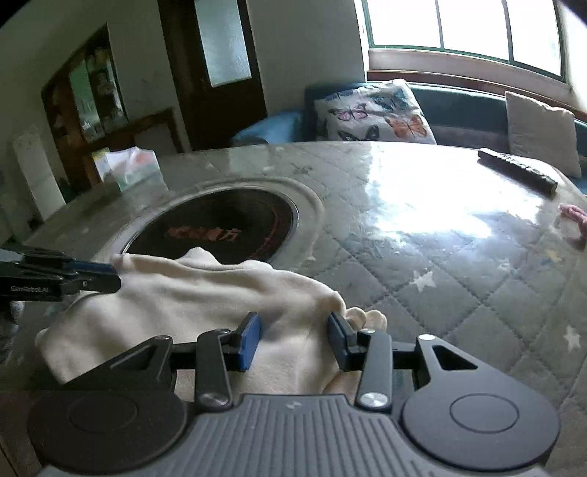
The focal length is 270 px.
Farther one, the surface at (344, 168) or the surface at (354, 270)?
the surface at (344, 168)
whats closer to the camera the surface at (338, 55) or the surface at (72, 139)
the surface at (338, 55)
Camera distance of the surface at (79, 192) in m?
about 3.47m
Check which of the surface at (264, 165) and the surface at (73, 135) is farther from the camera.
the surface at (73, 135)
Kindly provide the distance between the surface at (338, 55) and the surface at (264, 165). (in m)
about 1.63m
The surface at (73, 135) to the surface at (344, 168), how far in m?
about 4.74m
